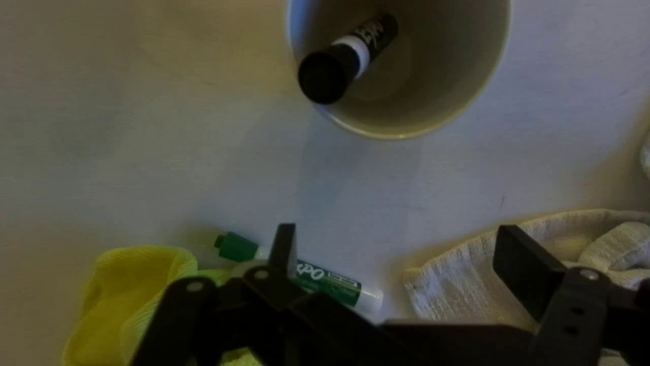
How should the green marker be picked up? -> Grip it across the middle of its barrel.
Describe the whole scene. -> A pale, dimly lit surface is seen from above, with a light-colored cup holding a black marker near the top. Below it, a green marker lies beside a yellow cloth, and a whitish cloth is bunched up on the right. The dark fingers of a gripper reach in from the bottom edge and cover part of the view.
depth of the white tabletop near x=177, y=153
Use a full sentence. -> The camera depth at the white tabletop near x=177, y=153 is 251 mm.
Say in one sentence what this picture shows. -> A black gripper is above a pale tabletop that holds a cup with a black marker in it, a green marker and some cloths.
I need to know which is nearer the camera, pixel x=610, y=21 or pixel x=504, y=341. Use a full sentence. -> The nearer to the camera, of pixel x=610, y=21 and pixel x=504, y=341, is pixel x=504, y=341.
